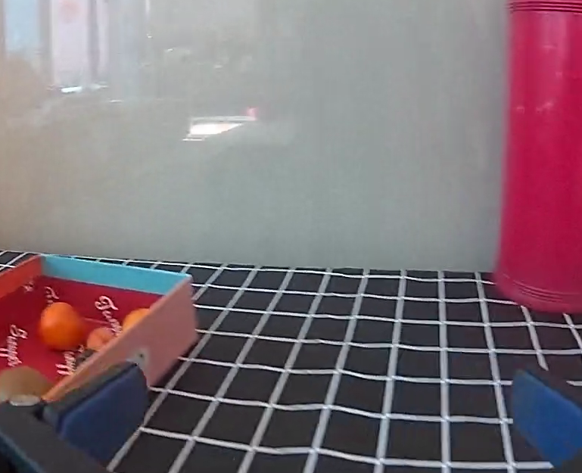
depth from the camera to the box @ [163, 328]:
40.1 cm.
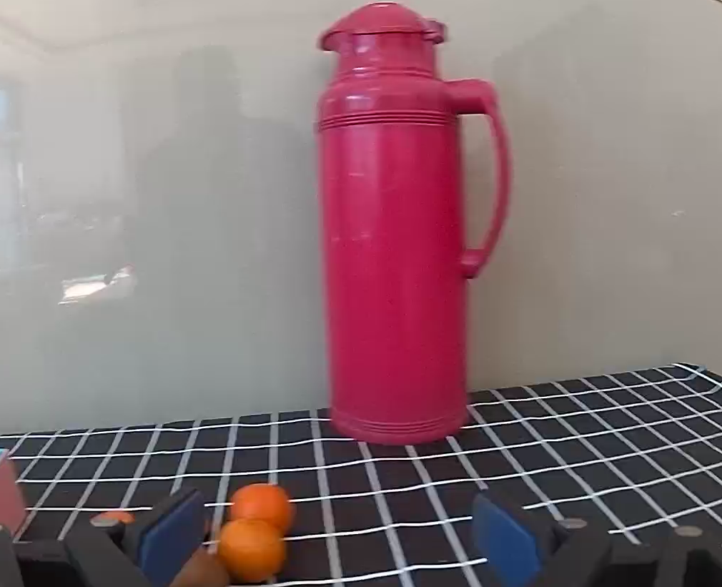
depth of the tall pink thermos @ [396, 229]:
42.9 cm.
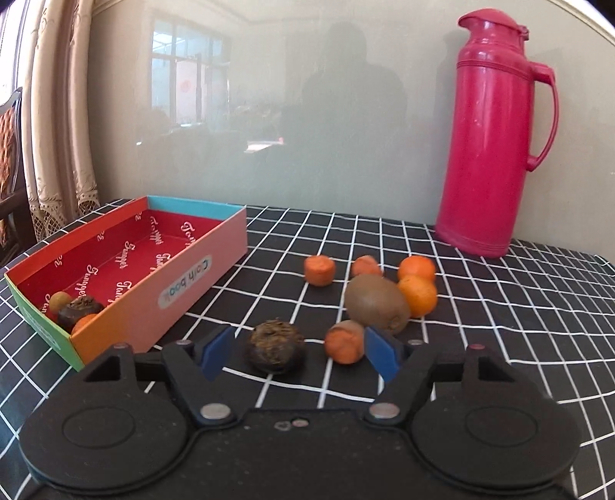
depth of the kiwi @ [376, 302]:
20.4 cm.
